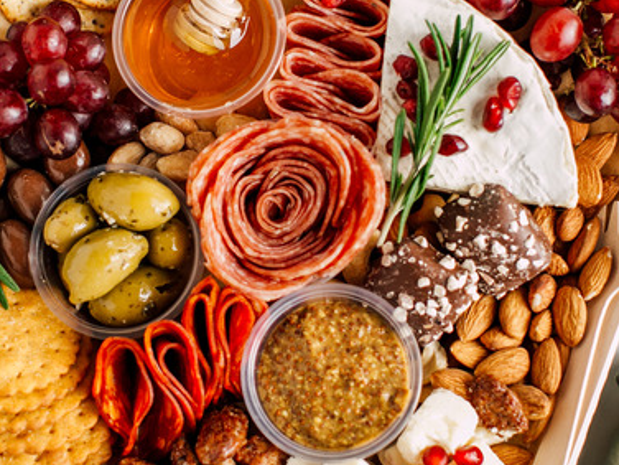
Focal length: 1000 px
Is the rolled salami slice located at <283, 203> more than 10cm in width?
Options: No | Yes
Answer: No
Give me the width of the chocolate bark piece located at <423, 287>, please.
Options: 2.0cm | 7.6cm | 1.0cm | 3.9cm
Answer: 3.9cm
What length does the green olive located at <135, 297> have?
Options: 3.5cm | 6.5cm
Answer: 3.5cm
